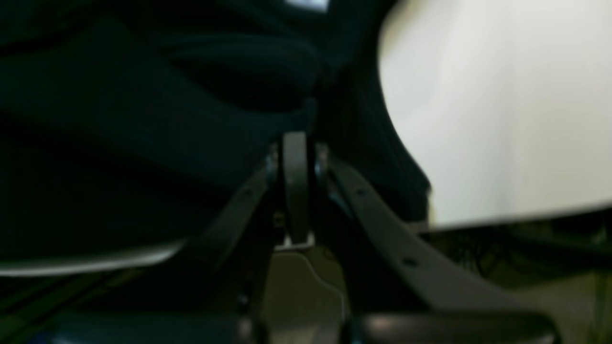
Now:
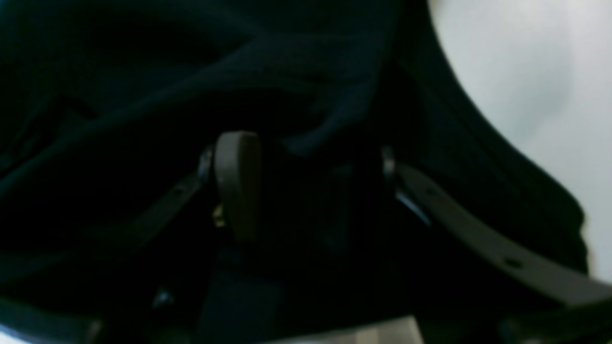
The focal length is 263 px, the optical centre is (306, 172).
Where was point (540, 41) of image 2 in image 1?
[408, 75]
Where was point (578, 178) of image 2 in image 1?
[414, 151]
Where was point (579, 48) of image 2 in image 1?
[425, 83]
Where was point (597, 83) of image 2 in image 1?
[430, 103]
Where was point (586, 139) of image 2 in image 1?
[421, 132]
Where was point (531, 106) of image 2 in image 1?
[399, 110]
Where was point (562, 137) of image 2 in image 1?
[410, 129]
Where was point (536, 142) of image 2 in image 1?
[398, 130]
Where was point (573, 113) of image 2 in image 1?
[417, 117]
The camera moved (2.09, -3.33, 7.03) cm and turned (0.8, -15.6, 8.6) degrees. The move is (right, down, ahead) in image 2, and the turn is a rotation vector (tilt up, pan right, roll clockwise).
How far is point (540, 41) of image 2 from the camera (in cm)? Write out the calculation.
In image 1: (408, 75)
Lens distortion: small
With the camera's turn undone = (408, 75) rotated by (-0.8, 15.6, -8.6) degrees = (482, 43)
Parallax in x = 482 - 540 = -58 px
Pixels from centre = 482 - 306 = 176 px
Depth = (focal length × move right - pixels from centre × move ahead) / parallax = (263 × 2.09 - 176 × 7.03) / (-58) = (549.67 - 1237.28) / (-58) = -687.61 / (-58) = 11.9 cm
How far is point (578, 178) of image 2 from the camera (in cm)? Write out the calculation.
In image 1: (414, 151)
Lens distortion: small
With the camera's turn undone = (414, 151) rotated by (-0.8, 15.6, -8.6) degrees = (505, 127)
Parallax in x = 505 - 578 = -73 px
Pixels from centre = 505 - 306 = 199 px
Depth = (focal length × move right - pixels from centre × move ahead) / parallax = (263 × 2.09 - 199 × 7.03) / (-73) = (549.67 - 1398.97) / (-73) = -849.3 / (-73) = 11.6 cm
